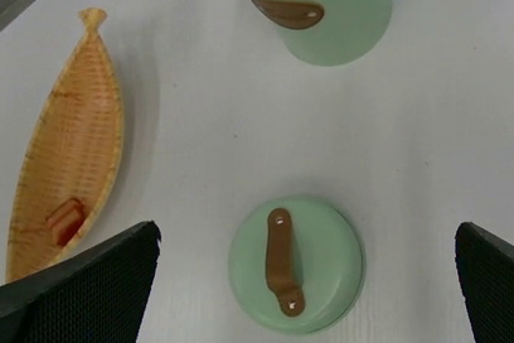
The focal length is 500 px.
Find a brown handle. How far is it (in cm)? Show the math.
Pixel: (280, 274)
Edges: (273, 211), (289, 316)
Size in the image = √((289 - 273)² + (316 - 211)²) = 106 px
Real size ≈ 7.9 cm
Depth = focal length × real size / size in the image = 500 × 7.9 / 106 = 37.3 cm
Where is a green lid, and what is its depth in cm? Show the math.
Pixel: (324, 257)
Edges: (296, 197), (296, 333)
Size in the image = 333 - 197 = 136 px
Real size ≈ 10.2 cm
Depth = focal length × real size / size in the image = 500 × 10.2 / 136 = 37.5 cm
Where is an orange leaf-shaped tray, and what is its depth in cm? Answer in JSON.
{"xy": [72, 158], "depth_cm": 48.3}
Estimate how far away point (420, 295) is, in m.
0.365
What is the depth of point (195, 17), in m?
0.496
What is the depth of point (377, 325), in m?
0.368
